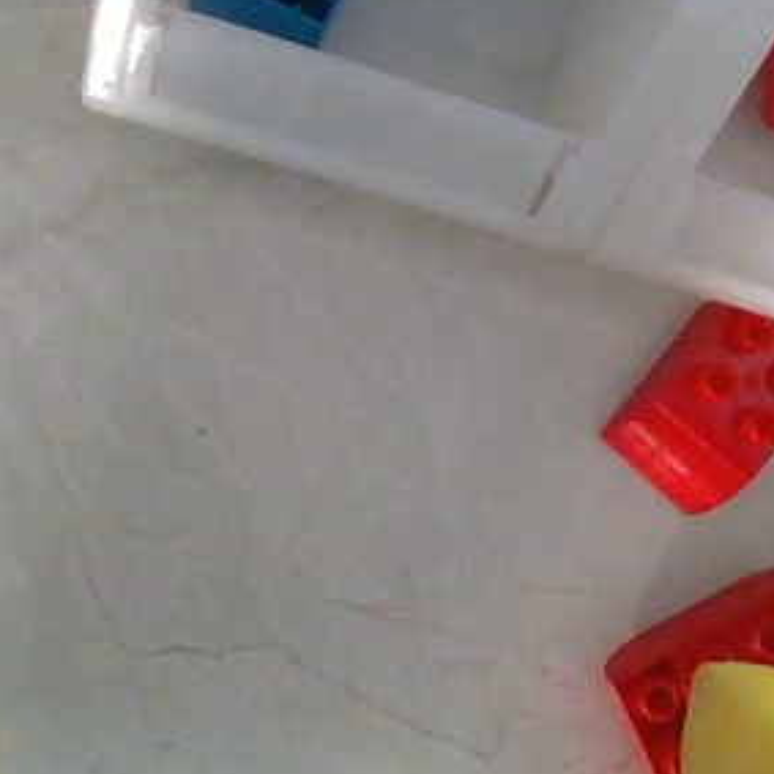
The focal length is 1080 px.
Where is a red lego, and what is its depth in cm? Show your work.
Position in the image: (717, 403)
Edges: (660, 361), (773, 452)
Size in pixels = √((773 - 660)² + (452 - 361)²) = 145 px
Physical size ≈ 3.4 cm
Depth = focal length × physical size / size in pixels = 1080 × 3.4 / 145 = 25.3 cm
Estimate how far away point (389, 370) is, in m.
0.270
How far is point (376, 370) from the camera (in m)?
0.269
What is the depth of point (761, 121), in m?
0.290
